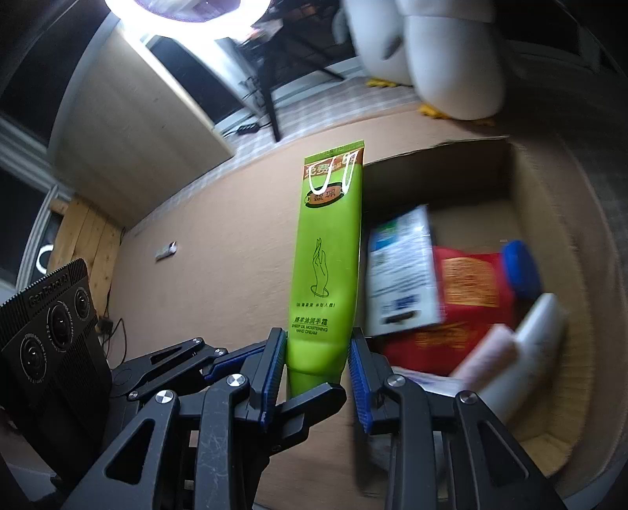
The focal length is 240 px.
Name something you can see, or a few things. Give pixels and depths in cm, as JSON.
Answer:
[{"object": "cream tube", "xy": [328, 250], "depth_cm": 12.0}]

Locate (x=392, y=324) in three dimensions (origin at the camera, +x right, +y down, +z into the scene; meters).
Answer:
(0.053, 0.036, 0.159)

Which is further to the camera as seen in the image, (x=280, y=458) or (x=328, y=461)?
(x=280, y=458)

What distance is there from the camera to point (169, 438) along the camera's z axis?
0.159 feet

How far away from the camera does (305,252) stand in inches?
4.99

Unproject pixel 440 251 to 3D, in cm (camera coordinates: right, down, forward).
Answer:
(9.3, -1.5, 16.2)

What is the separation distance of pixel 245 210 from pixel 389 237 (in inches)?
9.15

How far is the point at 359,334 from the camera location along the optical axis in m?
0.112

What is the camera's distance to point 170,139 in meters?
0.383

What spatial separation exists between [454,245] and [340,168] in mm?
133

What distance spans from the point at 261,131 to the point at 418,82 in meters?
0.322

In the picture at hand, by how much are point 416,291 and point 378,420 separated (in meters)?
0.109

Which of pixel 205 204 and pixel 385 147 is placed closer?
pixel 385 147

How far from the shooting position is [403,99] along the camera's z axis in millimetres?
280

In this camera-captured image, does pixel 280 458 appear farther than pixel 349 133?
No

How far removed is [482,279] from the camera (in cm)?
13.8

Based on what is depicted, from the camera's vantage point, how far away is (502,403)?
10.5 centimetres

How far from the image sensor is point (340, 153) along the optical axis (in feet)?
0.438
